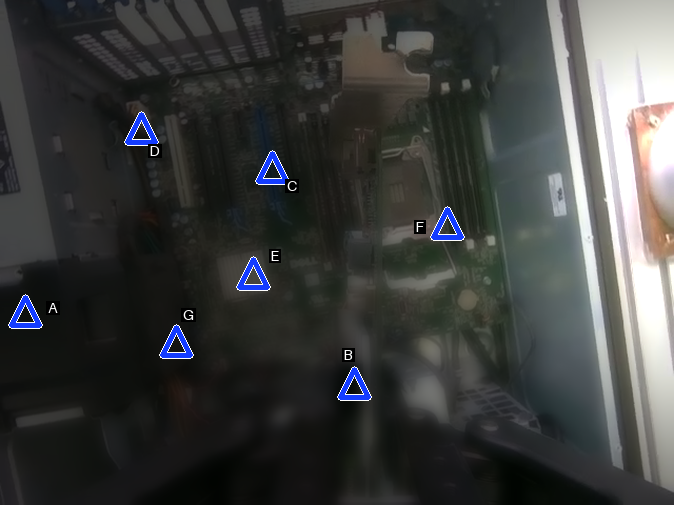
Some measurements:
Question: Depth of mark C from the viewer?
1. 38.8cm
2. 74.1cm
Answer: 1

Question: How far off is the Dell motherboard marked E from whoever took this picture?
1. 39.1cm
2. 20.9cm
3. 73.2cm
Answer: 1

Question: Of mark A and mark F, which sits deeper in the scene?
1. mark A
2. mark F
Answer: 2

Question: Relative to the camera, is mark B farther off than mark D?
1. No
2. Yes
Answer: 1

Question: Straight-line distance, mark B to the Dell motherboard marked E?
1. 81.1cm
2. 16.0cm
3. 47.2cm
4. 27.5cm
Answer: 4

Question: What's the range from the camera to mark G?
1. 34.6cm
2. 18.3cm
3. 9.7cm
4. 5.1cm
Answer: 1

